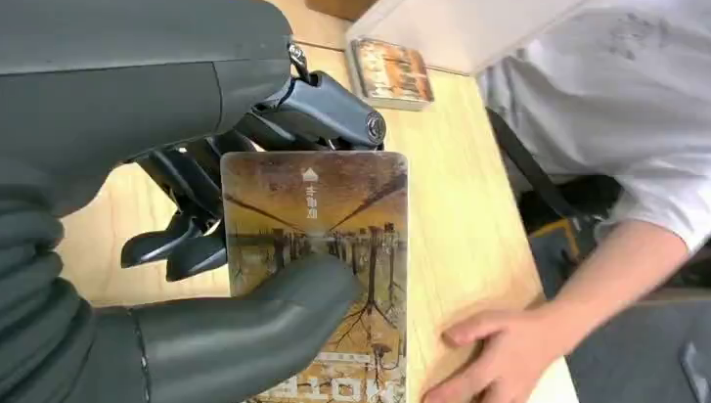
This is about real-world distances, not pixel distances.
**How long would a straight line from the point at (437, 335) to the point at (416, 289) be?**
about 0.042 metres

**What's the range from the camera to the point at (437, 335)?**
about 0.345 metres

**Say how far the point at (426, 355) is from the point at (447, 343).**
about 0.025 metres

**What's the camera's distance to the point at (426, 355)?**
about 0.331 metres

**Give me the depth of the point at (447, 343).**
about 0.346 metres

